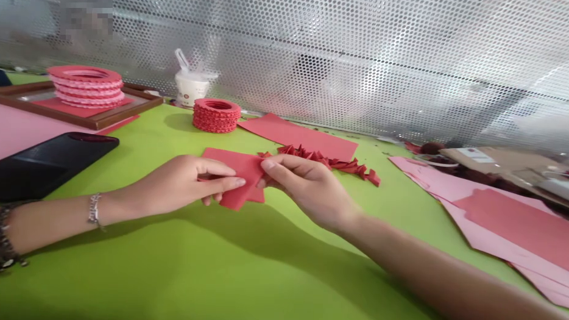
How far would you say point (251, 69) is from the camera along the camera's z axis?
144.5cm

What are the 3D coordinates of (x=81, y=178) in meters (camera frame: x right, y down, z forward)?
(-0.239, 0.031, 0.181)

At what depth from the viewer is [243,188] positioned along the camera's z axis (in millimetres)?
195

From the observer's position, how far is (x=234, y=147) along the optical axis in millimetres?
383

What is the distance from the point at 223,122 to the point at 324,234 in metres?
0.328

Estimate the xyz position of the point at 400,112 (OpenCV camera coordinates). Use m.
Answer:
(0.585, -0.339, 1.176)

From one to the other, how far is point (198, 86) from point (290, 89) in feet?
3.069

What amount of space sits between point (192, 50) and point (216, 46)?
177mm

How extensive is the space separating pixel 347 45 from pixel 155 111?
1668mm

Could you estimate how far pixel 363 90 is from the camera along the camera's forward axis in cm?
140.0

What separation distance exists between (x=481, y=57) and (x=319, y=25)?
138.2 cm

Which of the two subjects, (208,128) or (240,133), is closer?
(208,128)

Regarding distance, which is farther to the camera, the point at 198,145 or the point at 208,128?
the point at 208,128

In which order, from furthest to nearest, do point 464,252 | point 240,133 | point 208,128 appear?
point 240,133, point 208,128, point 464,252

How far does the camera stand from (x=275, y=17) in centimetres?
122.4

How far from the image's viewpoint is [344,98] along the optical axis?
1306mm

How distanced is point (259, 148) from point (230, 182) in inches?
9.51

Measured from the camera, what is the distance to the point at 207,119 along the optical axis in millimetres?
384

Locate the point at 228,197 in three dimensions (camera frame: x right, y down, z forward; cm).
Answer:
(-5.8, 5.1, 19.3)

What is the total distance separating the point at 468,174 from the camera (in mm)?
623

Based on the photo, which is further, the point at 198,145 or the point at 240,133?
the point at 240,133

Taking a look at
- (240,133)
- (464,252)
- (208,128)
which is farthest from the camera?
(240,133)

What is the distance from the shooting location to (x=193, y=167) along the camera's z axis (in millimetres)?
161
